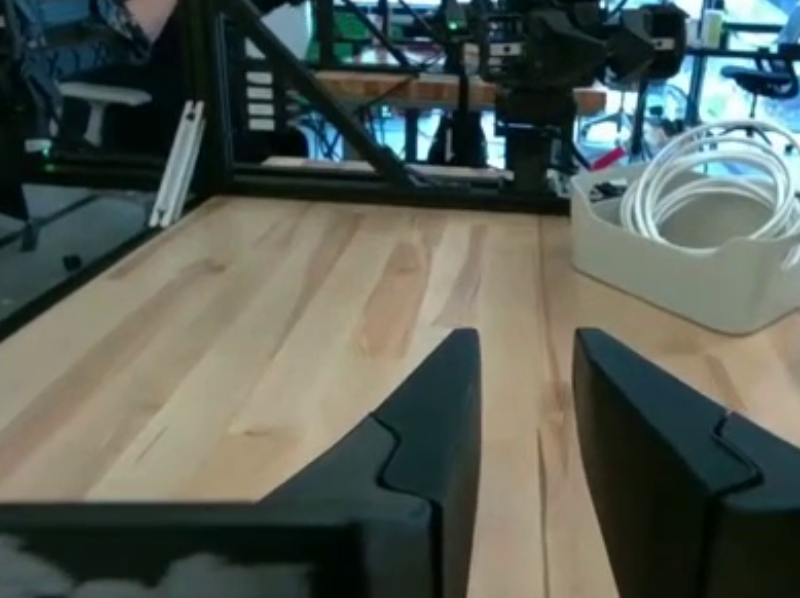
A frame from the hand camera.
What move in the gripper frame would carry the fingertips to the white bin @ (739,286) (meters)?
0.179 to the right / 0.136 down / 0.352 forward
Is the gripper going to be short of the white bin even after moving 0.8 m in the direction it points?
No
